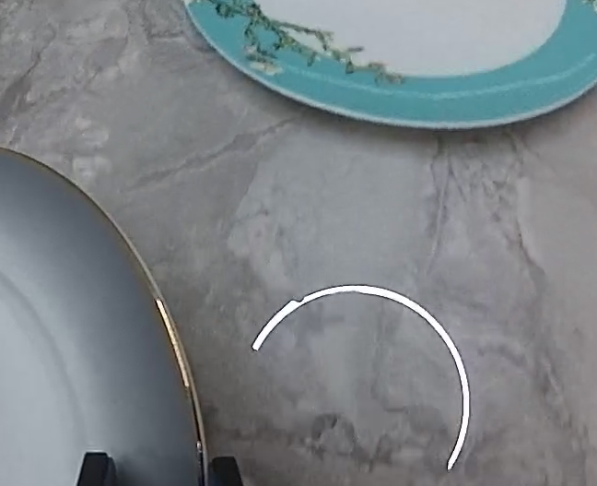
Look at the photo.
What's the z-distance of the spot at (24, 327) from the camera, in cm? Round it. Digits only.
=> 13
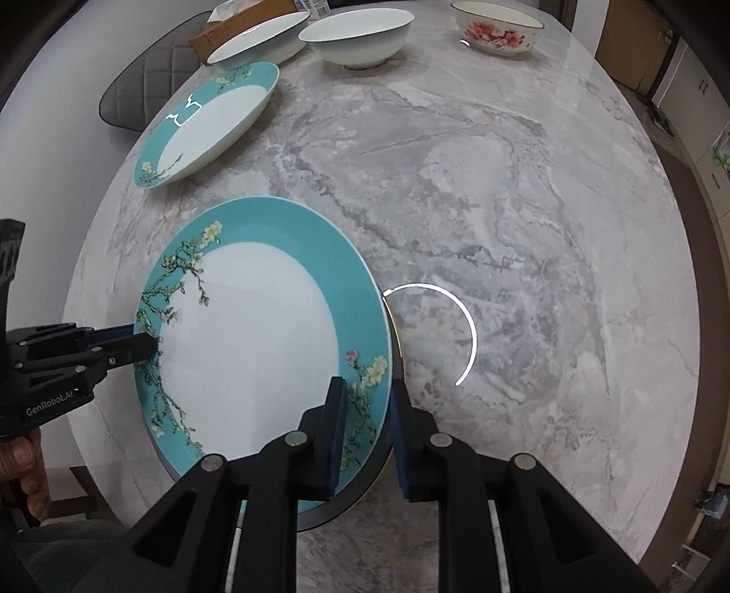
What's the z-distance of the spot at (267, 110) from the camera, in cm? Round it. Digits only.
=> 23
